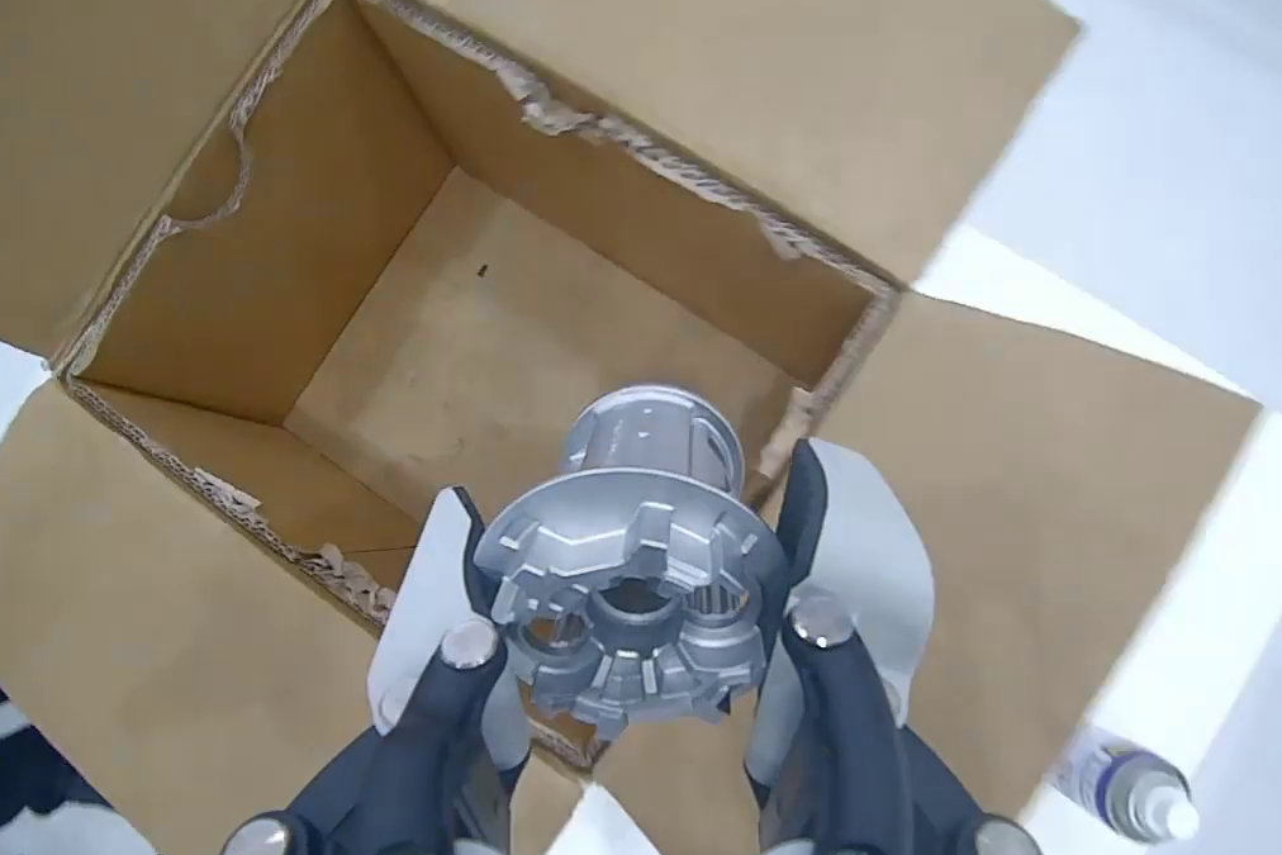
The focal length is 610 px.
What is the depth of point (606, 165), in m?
0.280
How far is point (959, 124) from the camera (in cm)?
23.3
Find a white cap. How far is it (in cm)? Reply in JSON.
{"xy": [1168, 815], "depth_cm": 27.5}
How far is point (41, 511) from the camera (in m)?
0.255
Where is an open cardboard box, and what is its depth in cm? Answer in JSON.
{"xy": [246, 210], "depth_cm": 31.4}
